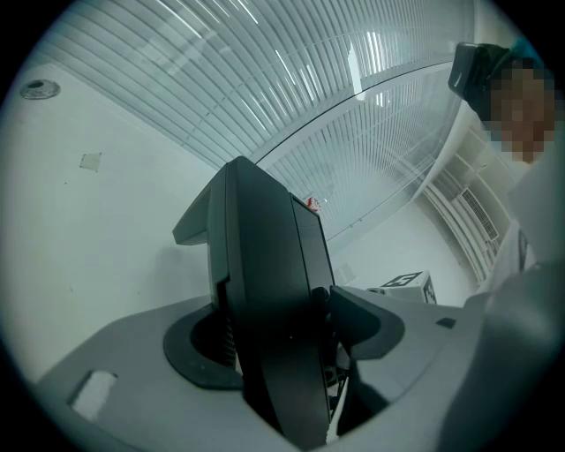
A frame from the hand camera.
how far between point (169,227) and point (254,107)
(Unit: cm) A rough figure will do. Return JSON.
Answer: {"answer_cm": 29}
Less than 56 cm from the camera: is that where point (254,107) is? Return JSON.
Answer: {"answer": true}
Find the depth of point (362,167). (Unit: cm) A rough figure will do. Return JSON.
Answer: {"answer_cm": 56}
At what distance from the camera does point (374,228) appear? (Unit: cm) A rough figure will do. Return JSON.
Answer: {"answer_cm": 190}
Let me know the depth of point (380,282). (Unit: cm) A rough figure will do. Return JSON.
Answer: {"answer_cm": 168}
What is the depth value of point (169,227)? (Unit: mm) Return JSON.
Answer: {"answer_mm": 117}
